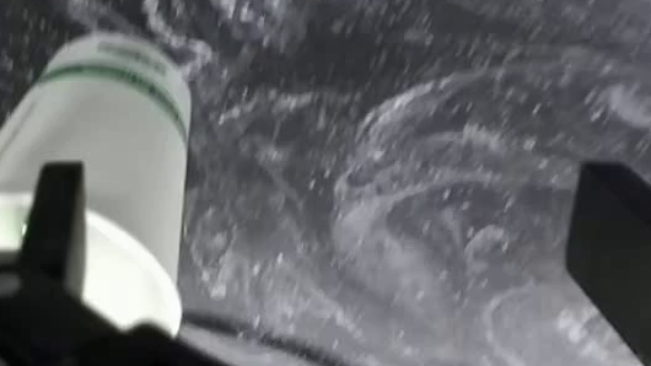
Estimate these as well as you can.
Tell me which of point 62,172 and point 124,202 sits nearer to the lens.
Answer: point 62,172
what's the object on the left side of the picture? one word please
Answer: cup
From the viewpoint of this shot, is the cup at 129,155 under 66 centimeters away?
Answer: yes
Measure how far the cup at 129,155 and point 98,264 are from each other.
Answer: 3.9 centimeters
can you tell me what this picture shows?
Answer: a white cup with a green stripe lies on its side on a dark, streaky surface, with black gripper fingers at the edges of the view.
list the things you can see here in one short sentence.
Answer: there's a white cup with a green band, a dark speckled surface with pale swirls, and two black gripper fingers.
